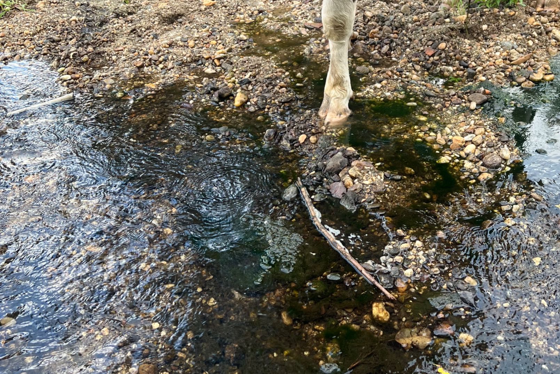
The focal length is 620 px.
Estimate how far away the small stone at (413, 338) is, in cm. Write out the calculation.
Edges: (395, 338), (432, 339)
Real size ≈ 16.3 cm
Size in pixels = √((432 − 395)² + (339 − 338)²) = 37 px
Depth = focal length × real size / size in pixels = 620 × 16.3 / 37 = 273.1 cm
